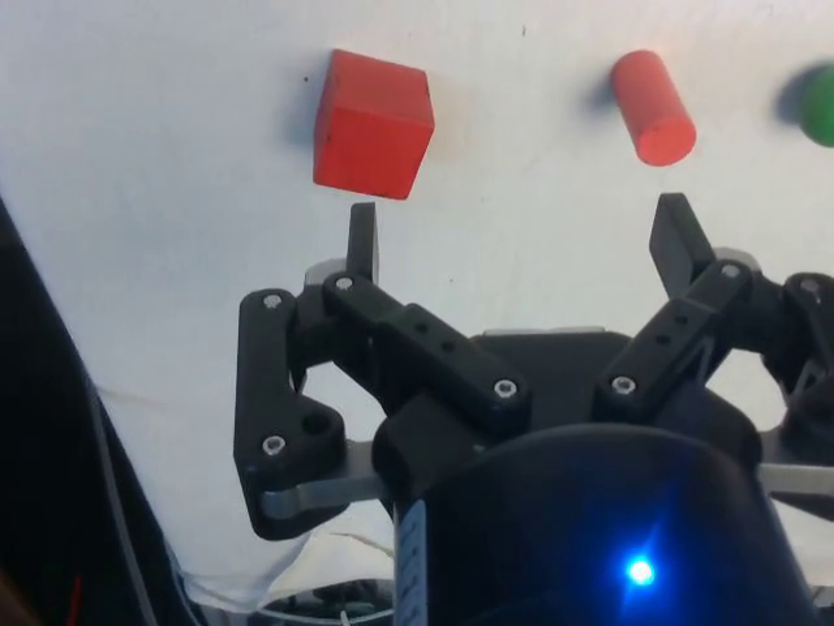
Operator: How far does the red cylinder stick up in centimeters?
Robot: about 6.2 centimetres
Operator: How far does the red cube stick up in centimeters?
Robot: about 5.2 centimetres
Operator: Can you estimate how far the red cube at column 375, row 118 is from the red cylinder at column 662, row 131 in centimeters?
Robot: about 13.7 centimetres
